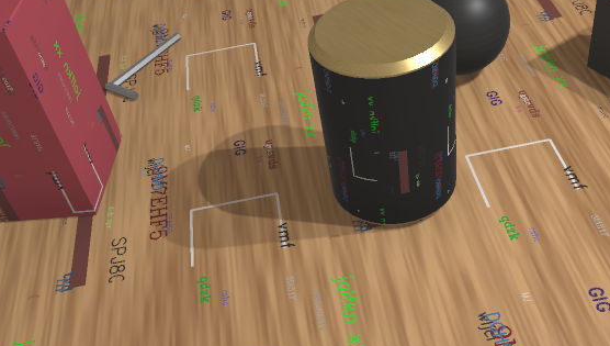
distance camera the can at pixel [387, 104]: 357mm
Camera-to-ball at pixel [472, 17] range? 464mm
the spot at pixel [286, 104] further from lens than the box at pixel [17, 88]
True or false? true
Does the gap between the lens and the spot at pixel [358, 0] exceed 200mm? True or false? true
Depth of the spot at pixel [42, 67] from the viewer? 410mm
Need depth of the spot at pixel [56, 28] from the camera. 431mm
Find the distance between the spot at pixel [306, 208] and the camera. 440mm
